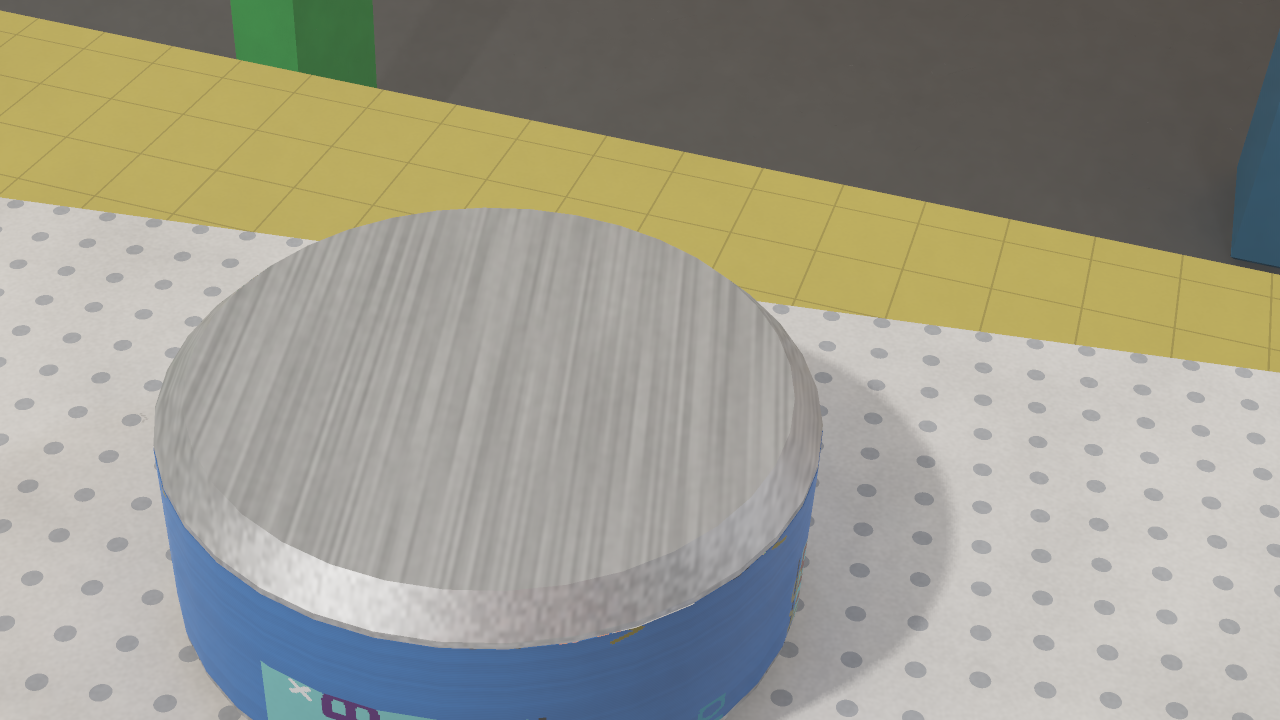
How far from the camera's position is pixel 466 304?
229mm

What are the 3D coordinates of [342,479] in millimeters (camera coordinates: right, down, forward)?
(-35, 14, 201)

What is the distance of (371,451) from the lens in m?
0.20

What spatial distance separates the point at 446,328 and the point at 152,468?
0.189ft

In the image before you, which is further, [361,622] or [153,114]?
[153,114]

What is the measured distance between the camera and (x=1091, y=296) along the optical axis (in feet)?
0.99

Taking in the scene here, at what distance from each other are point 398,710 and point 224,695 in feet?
0.10

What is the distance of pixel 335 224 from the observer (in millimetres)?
308

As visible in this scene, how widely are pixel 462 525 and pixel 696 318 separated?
5.0 centimetres

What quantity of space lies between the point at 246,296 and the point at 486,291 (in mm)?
32

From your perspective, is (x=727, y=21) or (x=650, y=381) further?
(x=727, y=21)

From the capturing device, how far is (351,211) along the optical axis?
31.2cm

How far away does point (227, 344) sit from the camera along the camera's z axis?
0.722 feet

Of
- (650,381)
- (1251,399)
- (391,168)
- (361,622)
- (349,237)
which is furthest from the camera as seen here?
(391,168)

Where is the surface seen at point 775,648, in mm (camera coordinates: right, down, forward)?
(17, 37, 221)

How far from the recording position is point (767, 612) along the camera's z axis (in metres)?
0.21

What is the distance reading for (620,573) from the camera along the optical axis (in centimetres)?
19.1

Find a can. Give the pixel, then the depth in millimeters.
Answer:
(488, 477), 203 millimeters
